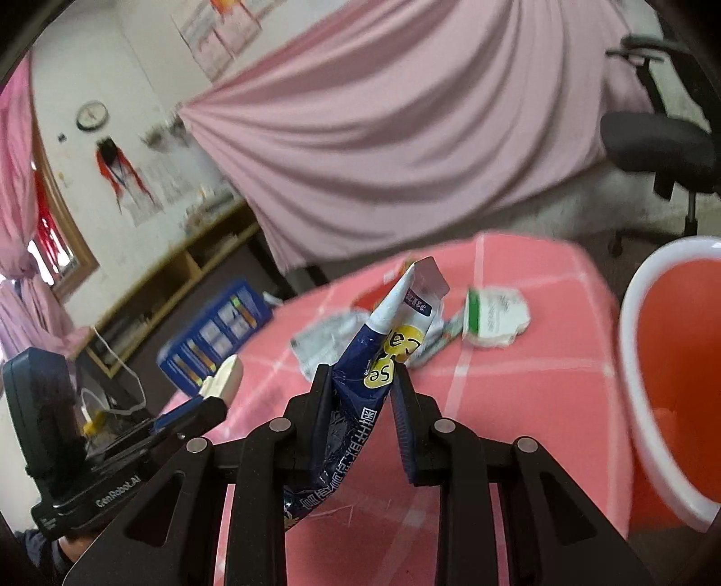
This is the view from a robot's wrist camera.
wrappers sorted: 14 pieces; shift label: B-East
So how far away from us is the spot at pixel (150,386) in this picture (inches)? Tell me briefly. 29 inches.
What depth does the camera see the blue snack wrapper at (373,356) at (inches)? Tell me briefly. Depth: 4 inches.
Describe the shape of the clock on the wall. The wall clock is round.
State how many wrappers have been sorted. 14 pieces
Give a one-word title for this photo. Gripping
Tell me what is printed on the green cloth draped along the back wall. The cloth draped there is pink rather than green, and it looks plain with no print.
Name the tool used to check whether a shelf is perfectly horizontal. A spirit level
